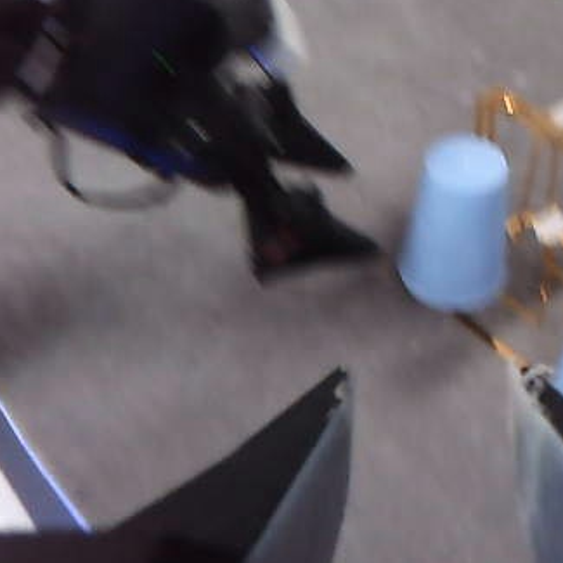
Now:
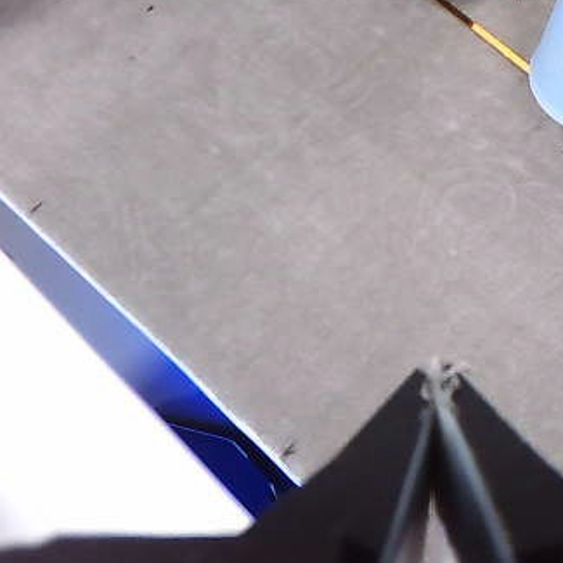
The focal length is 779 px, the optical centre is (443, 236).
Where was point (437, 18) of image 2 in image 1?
[466, 338]
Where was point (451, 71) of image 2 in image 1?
[476, 387]
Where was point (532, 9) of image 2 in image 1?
[552, 336]
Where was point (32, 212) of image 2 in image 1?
[77, 498]
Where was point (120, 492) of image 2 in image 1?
out of view
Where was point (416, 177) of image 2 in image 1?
[439, 486]
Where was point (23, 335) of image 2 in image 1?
out of view
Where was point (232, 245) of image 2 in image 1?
hidden
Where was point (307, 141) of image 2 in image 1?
hidden
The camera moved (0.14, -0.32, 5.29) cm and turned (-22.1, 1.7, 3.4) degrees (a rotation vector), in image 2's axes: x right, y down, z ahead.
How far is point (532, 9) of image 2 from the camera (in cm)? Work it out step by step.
In image 1: (552, 336)
Lens distortion: small
Without the rotation = (552, 336) rotated by (22.1, -1.7, -3.4) degrees = (528, 25)
Shift in y = 25 − 9 = 16 px
Pixels from centre = 25 − 236 = -211 px
Depth = (focal length × move down − pixels from centre × move ahead) ÷ shift = (779 × (-0.32) − (-211) × 5.29) ÷ 16 = (-249.28 − (-1116.19)) ÷ 16 = 866.91 ÷ 16 = 54.2 cm
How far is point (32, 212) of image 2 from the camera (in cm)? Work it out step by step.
In image 1: (77, 498)
Lens distortion: small
Without the rotation = (77, 498) rotated by (22.1, -1.7, -3.4) degrees = (76, 210)
Shift in x = 76 − 32 = 44 px
Pixels from centre = 76 − 443 = -367 px
Depth = (focal length × move right − pixels from centre × move ahead) ÷ shift = (779 × 0.14 − (-367) × 5.29) ÷ 44 = (109.06 − (-1941.43)) ÷ 44 = 2050.49 ÷ 44 = 46.6 cm
